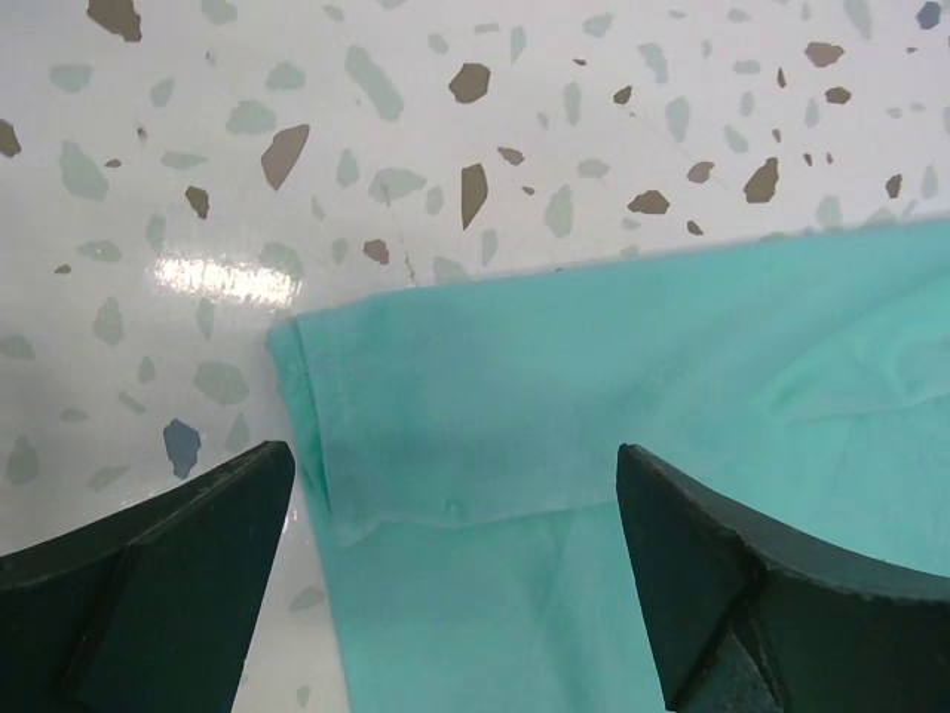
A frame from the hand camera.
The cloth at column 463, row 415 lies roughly 8.6 centimeters from the fingertips.
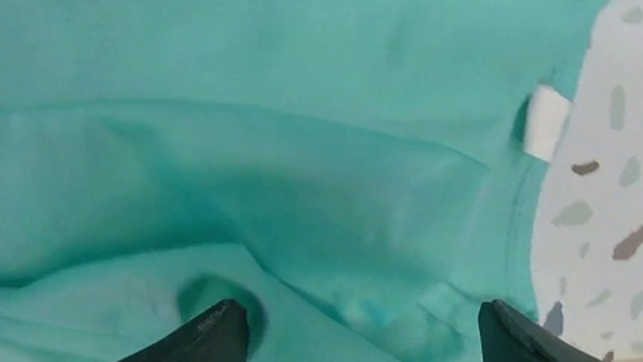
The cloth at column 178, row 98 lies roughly 9.4 centimeters from the fingertips.
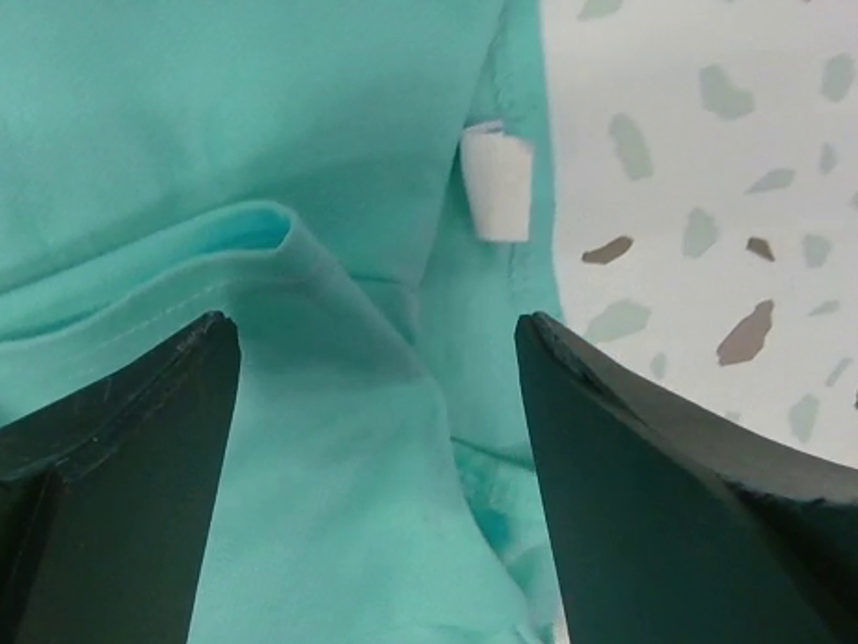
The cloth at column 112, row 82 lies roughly 8.3 centimeters from the fingertips.
